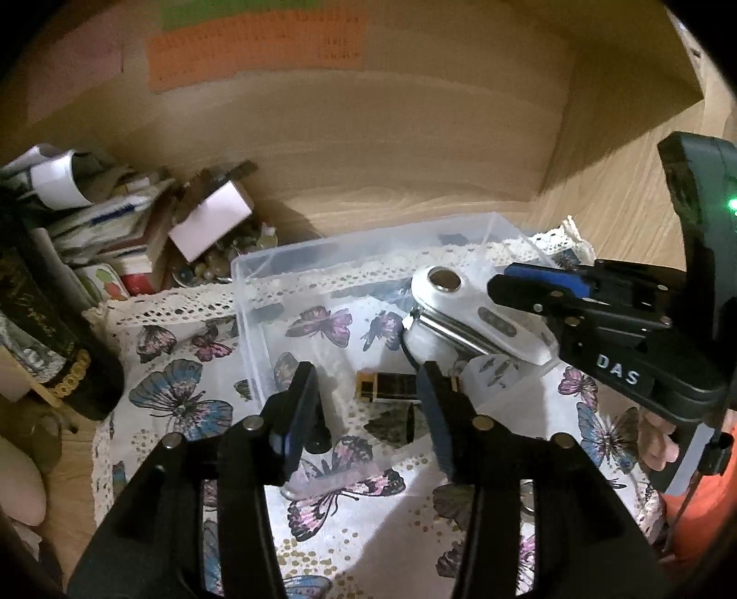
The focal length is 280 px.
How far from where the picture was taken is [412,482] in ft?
0.51

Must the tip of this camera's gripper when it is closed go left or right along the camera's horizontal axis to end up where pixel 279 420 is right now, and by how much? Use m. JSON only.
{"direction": "left", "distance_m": 0.028}

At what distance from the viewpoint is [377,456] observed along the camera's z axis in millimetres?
166

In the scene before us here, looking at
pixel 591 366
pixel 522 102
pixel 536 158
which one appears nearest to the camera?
pixel 591 366

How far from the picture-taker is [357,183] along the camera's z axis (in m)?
0.30

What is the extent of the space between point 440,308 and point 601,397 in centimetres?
19.9

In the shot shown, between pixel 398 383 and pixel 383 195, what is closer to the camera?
pixel 398 383

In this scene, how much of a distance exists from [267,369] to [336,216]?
0.645 feet

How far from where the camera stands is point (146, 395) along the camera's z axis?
6.32 inches

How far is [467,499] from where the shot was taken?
14.5 centimetres

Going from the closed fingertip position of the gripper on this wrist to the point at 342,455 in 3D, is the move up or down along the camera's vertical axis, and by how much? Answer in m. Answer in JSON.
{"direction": "down", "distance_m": 0.069}

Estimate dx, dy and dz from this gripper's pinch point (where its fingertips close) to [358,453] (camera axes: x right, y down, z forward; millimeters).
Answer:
(-7, 68, 36)

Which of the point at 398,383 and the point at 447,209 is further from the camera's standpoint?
the point at 447,209

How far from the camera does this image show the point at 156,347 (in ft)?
0.61

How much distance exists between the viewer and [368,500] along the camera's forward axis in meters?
0.14

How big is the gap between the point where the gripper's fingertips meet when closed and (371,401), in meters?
0.07

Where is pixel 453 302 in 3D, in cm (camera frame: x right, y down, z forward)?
(7.1, 0.4, 23.1)

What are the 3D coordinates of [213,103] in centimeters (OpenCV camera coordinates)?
(-14.3, -17.7, 18.4)

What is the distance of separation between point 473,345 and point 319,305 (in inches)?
5.50

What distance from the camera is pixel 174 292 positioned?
0.19 meters

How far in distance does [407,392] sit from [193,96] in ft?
1.02

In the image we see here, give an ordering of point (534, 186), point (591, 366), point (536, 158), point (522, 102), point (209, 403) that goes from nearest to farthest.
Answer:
1. point (591, 366)
2. point (209, 403)
3. point (522, 102)
4. point (536, 158)
5. point (534, 186)

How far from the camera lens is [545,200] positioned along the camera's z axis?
37.4 cm

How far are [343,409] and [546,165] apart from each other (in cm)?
44.4

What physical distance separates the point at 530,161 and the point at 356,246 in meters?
0.32

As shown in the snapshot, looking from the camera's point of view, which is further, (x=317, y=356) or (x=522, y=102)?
(x=522, y=102)

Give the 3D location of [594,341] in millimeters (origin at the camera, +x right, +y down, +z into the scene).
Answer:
(87, 17, 82)
